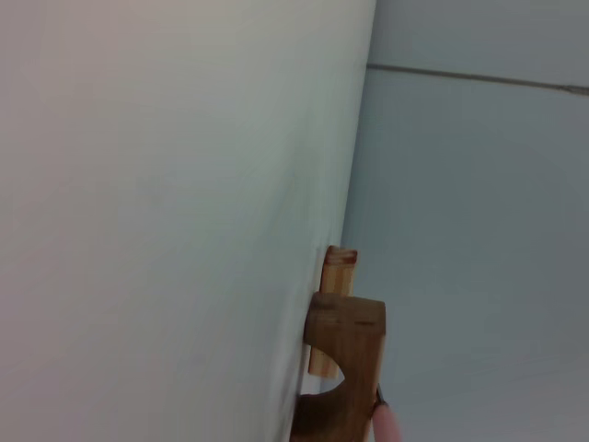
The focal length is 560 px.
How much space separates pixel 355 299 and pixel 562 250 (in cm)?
32.5

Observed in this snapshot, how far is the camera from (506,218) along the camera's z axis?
483mm

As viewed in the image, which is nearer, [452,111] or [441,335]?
[452,111]

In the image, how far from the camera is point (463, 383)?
1.806 feet

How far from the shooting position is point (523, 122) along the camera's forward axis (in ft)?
1.497

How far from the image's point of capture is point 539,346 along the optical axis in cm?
51.6

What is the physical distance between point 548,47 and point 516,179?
0.105 meters

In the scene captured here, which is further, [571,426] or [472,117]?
[571,426]

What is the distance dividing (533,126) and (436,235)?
0.119m

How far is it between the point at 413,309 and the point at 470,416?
13.2cm

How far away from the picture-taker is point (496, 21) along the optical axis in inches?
17.18

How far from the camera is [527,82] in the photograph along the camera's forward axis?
0.447 metres

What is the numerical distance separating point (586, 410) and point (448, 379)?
0.419 ft

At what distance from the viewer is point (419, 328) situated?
537 mm

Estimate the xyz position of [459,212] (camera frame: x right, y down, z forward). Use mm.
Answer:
(149, -10, 490)

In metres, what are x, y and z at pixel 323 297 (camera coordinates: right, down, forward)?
(0.015, 0.031, 0.232)

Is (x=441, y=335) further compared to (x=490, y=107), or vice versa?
(x=441, y=335)

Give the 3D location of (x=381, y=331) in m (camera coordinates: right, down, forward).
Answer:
(0.034, 0.039, 0.206)

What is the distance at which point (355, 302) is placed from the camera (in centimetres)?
22.9

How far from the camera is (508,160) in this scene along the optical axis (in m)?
0.468

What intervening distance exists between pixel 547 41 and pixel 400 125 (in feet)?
0.410
